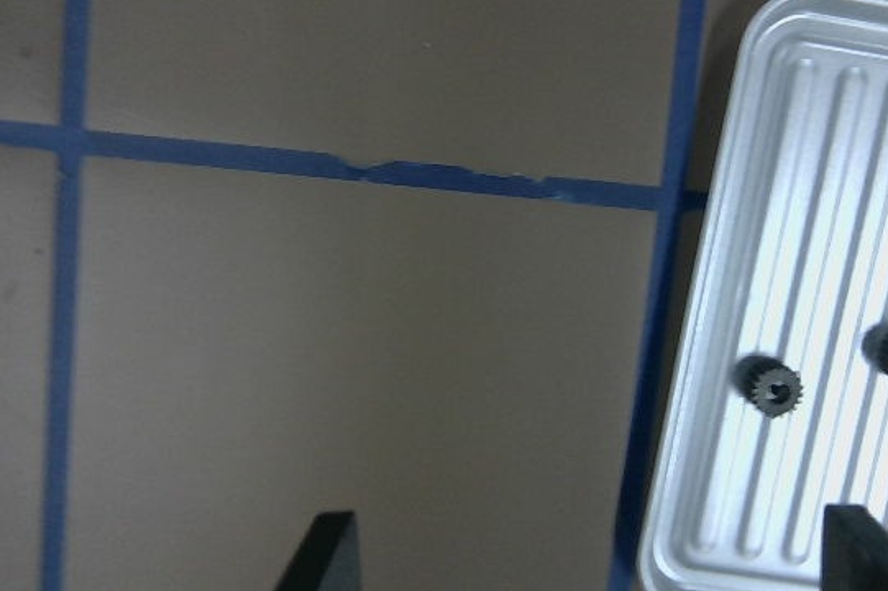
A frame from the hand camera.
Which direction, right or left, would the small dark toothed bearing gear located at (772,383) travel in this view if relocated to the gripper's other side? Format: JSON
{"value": "left"}

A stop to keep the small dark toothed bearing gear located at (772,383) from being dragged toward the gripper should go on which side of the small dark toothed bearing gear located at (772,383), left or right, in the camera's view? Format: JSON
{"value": "left"}

